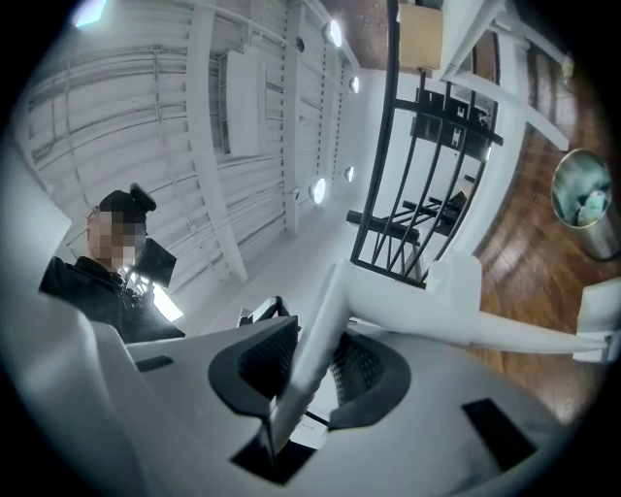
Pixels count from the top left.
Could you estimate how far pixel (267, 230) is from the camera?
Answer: About 336cm.
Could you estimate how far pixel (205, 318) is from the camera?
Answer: About 205cm.
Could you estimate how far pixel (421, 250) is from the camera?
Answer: About 109cm.
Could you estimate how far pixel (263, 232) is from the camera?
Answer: About 325cm.
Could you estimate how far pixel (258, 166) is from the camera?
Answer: About 244cm.
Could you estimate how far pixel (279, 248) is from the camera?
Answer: About 356cm.
